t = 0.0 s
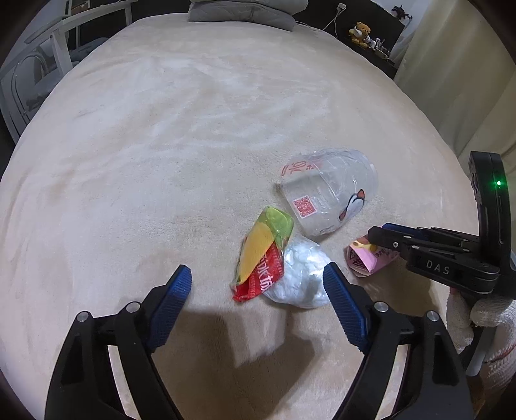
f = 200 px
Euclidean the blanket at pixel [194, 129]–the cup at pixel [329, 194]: 17.0 cm
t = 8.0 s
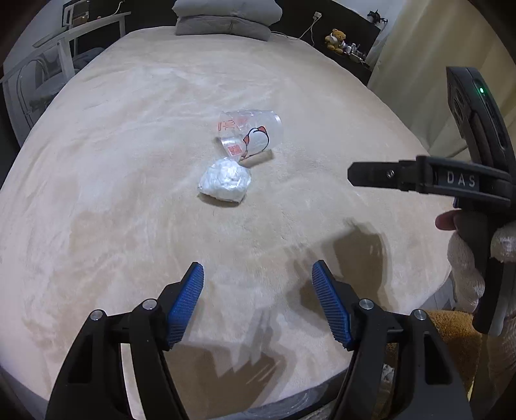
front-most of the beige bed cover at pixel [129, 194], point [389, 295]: The beige bed cover at pixel [129, 194]
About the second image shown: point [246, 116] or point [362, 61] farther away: Point [362, 61]
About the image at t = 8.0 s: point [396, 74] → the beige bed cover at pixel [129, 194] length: 207.9 cm
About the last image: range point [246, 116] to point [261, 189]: 9.9 cm
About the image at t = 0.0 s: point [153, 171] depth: 17.6 cm
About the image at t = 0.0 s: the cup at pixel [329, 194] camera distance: 14.0 cm
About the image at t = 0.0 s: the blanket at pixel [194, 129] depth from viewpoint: 21.1 cm
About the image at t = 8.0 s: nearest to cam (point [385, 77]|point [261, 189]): Point [261, 189]
